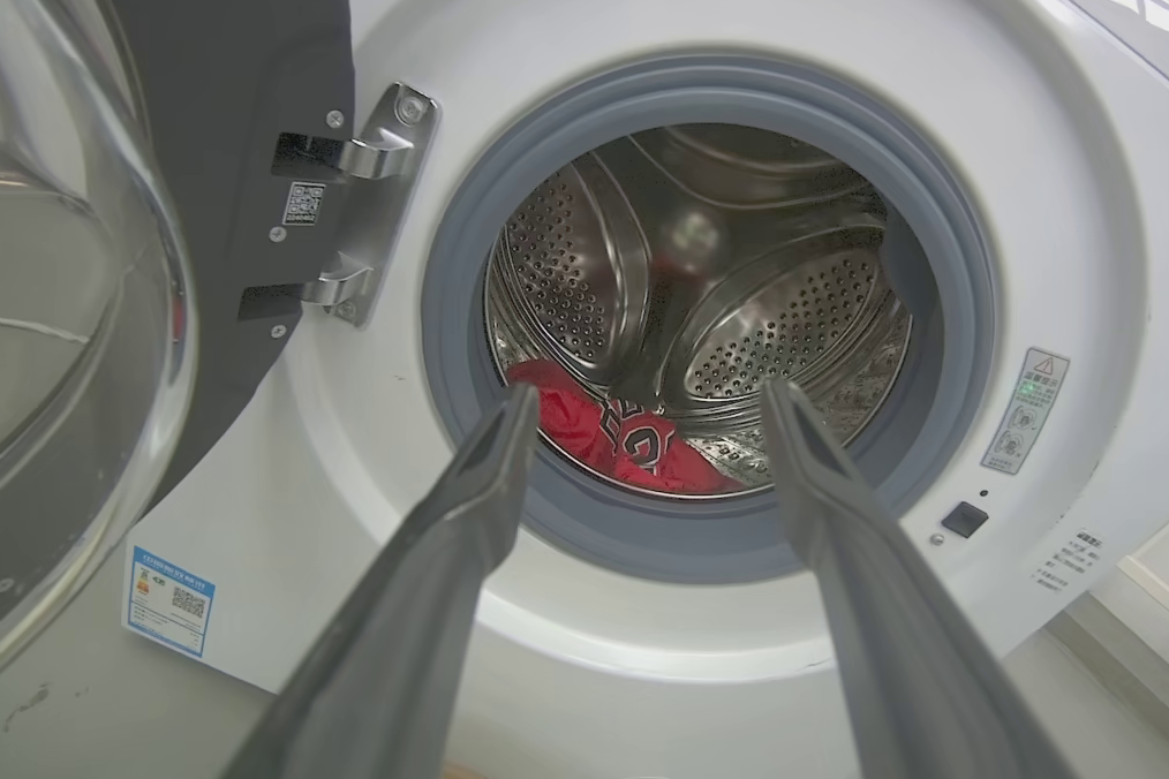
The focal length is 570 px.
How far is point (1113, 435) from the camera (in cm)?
32.5
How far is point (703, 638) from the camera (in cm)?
44.2
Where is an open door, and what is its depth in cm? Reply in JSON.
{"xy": [30, 310], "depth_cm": 18.9}
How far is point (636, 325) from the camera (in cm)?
75.0
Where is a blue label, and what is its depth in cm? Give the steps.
Position in the image: (171, 598)
Opposite edges: (128, 585), (208, 622)
Size in the image = √((208 − 128)² + (622 − 585)²) = 88 px
Real size ≈ 7.1 cm
Distance = focal length × real size / size in the image = 570 × 7.1 / 88 = 46.0 cm
